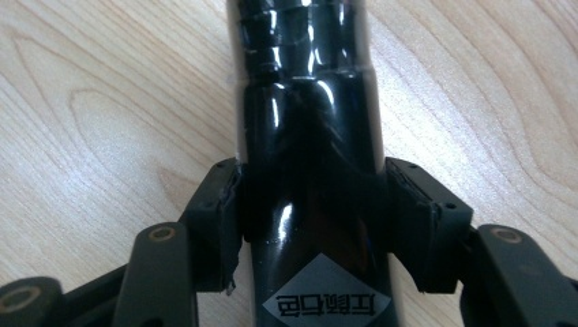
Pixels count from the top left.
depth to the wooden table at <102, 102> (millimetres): 108
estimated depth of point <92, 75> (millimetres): 107
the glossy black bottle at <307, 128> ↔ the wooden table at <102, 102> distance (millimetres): 81
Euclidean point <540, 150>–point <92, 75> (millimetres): 165
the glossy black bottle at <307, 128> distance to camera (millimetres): 74
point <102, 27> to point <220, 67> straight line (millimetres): 44
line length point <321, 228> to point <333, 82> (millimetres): 37
